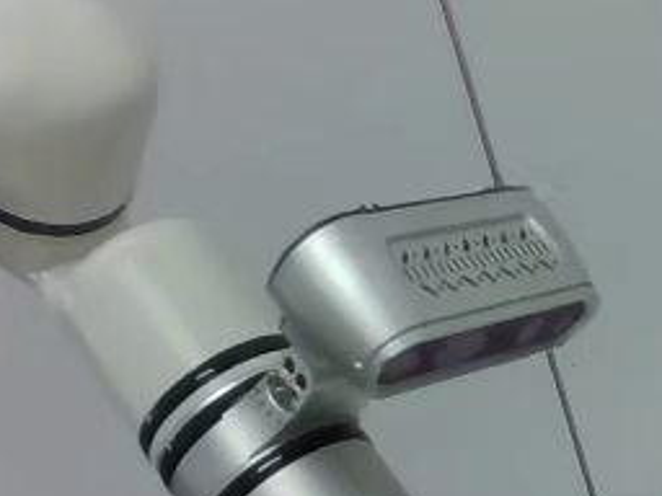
camera to pixel <583, 484> distance pls
[a] 51.6 centimetres [b] 31.4 centimetres [c] 19.1 centimetres [d] 84.9 centimetres
d
Where along the depth axis is pixel <226, 368>, counting from the camera?
[a] 28.6 centimetres [b] 49.1 centimetres
b
What depth would a depth sensor at the camera report for pixel <120, 58>?
[a] 51.7 centimetres [b] 31.6 centimetres [c] 11.9 centimetres [d] 19.4 centimetres
a
Is pixel <471, 422> less than 40 centimetres away from where the picture was taken?
[a] No [b] Yes
a
Which one is more distant from the lens: pixel <184, 27> or pixel <407, 347>?
[a] pixel <184, 27> [b] pixel <407, 347>
a
From the camera's point of view, is pixel <239, 306> more than 30 centimetres away?
[a] No [b] Yes
b
how far apart pixel <120, 58> and pixel <226, 368>
[a] 10.7 centimetres [b] 17.8 centimetres [c] 29.6 centimetres
a
distance from pixel <583, 484> to pixel <471, 422>?
[a] 1.7 centimetres [b] 3.6 centimetres [c] 7.5 centimetres [d] 15.7 centimetres
c
